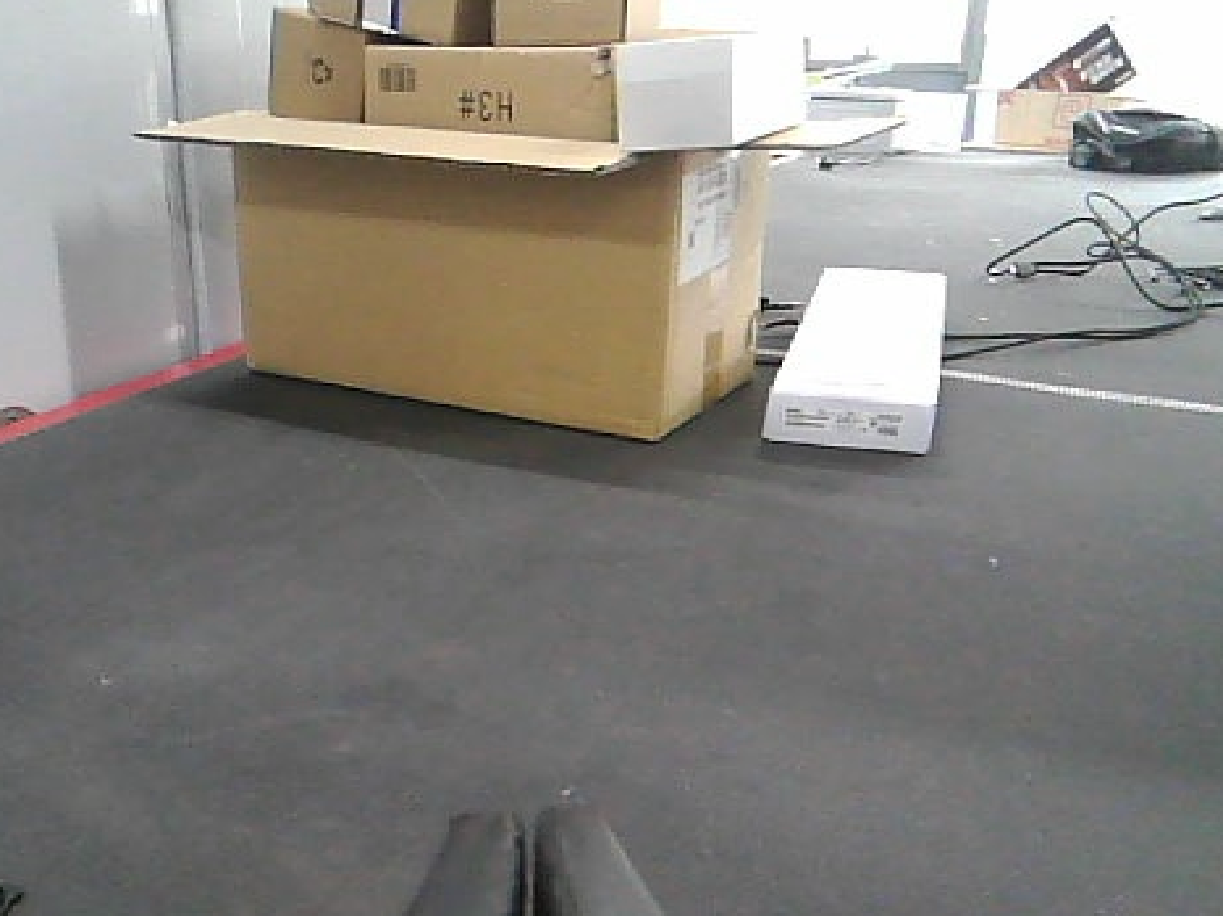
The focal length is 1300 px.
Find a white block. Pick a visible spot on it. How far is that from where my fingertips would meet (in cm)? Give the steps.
Where the fingertips would meet: at (532, 902), depth: about 12.0 cm
White block: at (856, 384), depth: about 114.9 cm
Ahead = object depth - fingertip depth = 114.9 - 12.0 = 102.9 cm
Right of the fingertips: about 28.7 cm
Down from the fingertips: about -20.2 cm
Straight-line distance = sqrt(ahead^2 + right^2 + down^2) = sqrt(102.9^2 + 28.7^2 + (-20.2)^2) = 108.7 cm
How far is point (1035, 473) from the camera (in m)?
1.084
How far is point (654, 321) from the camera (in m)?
1.099
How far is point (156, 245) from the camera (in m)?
1.348
